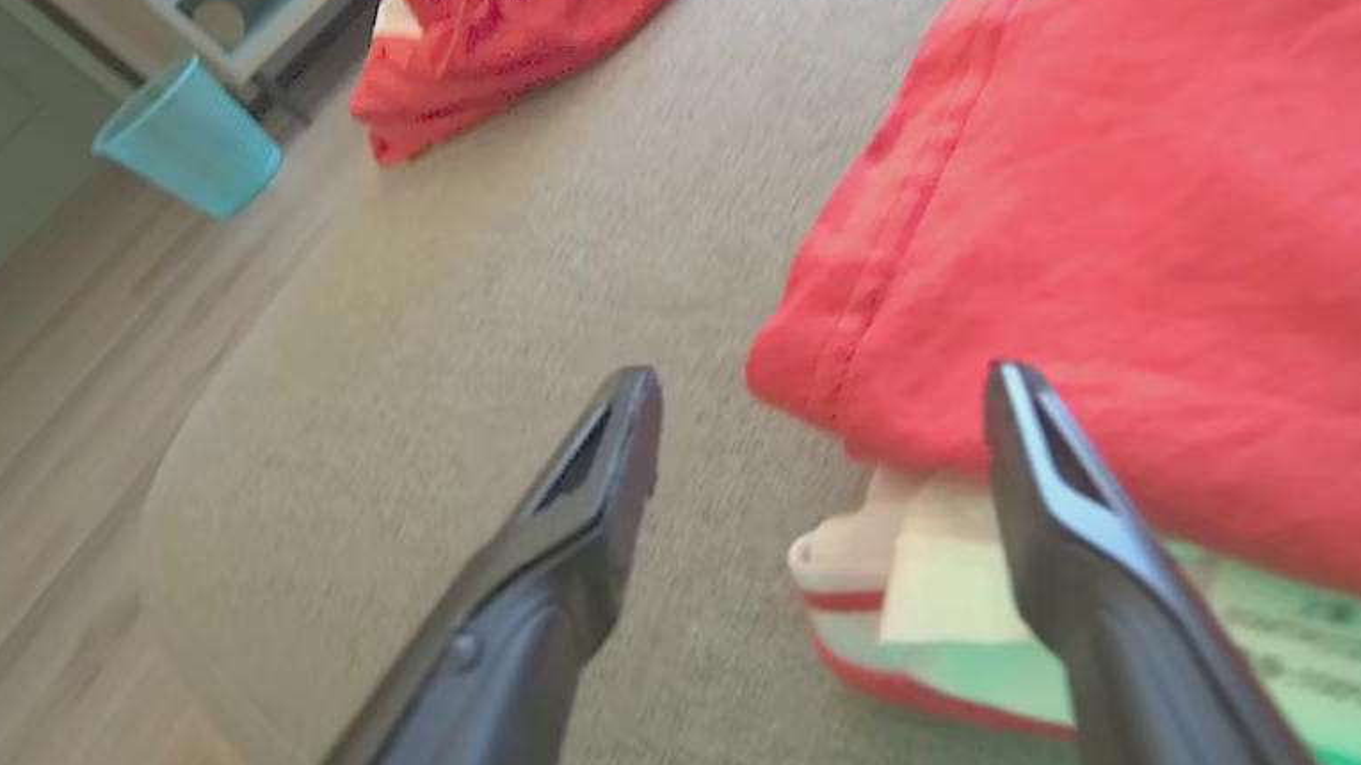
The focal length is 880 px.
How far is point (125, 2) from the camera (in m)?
1.668
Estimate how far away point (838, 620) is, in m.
0.136
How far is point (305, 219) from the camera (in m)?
1.554
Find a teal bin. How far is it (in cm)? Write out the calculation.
Pixel: (184, 134)
Edge pixels: (157, 182), (238, 101)
Apparent size = √((238 - 157)² + (182 - 101)²) = 115 px
Actual size ≈ 21.9 cm
Depth = focal length · actual size / apparent size = 880 · 21.9 / 115 = 167.6 cm
